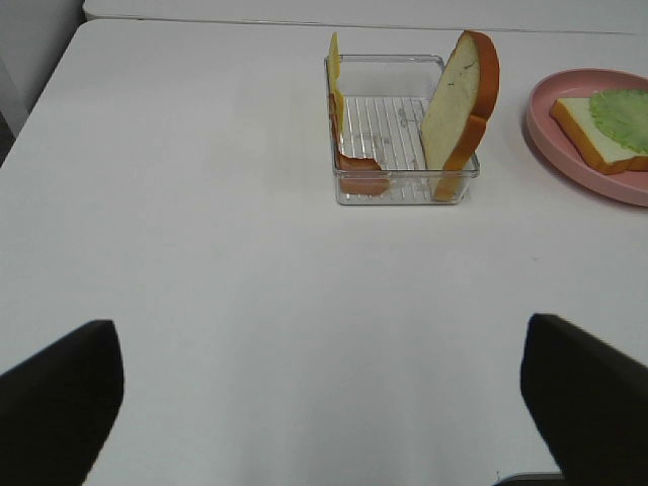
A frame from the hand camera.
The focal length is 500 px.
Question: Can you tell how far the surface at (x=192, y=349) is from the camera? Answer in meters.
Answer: approximately 0.373 m

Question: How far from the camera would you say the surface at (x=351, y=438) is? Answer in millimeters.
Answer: approximately 336 mm

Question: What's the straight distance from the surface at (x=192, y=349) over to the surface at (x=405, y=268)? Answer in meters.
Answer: approximately 0.187 m

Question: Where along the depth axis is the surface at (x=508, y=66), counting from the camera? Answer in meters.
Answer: approximately 0.652 m

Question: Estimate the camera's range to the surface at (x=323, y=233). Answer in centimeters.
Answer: approximately 45.3 cm

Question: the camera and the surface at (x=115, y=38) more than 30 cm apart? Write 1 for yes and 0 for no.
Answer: 1

